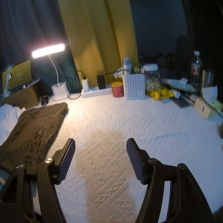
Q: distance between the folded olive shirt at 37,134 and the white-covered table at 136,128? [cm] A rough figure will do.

Approx. 34 centimetres

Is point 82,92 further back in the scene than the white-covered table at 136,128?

Yep

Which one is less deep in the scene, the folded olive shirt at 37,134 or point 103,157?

Point 103,157

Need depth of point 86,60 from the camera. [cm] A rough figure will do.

Approx. 46 centimetres

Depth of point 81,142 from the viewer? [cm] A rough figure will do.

Approx. 28 centimetres

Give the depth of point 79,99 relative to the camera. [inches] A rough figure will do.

Approx. 20 inches

